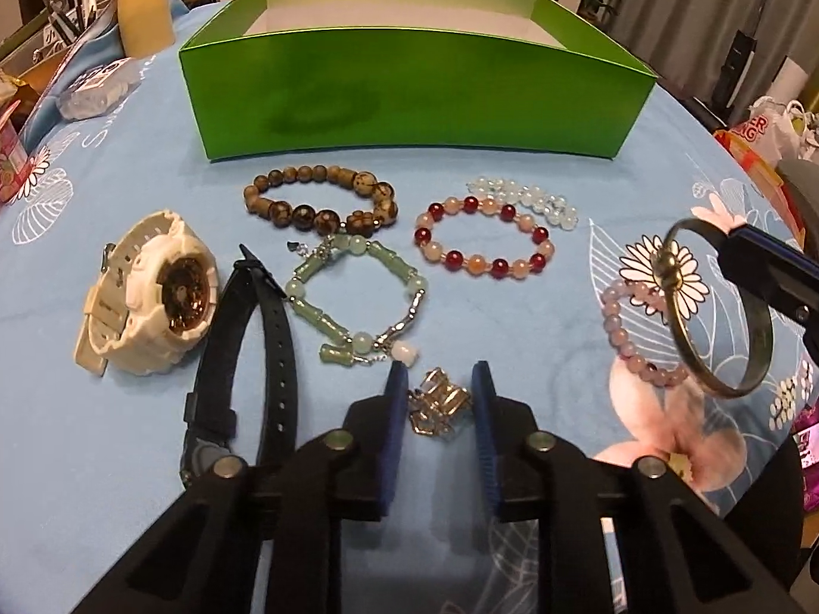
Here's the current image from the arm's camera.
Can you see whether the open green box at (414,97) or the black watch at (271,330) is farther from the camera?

the open green box

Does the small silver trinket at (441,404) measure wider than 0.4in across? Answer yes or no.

yes

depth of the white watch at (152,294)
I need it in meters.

0.092m

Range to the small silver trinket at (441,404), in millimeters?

123mm

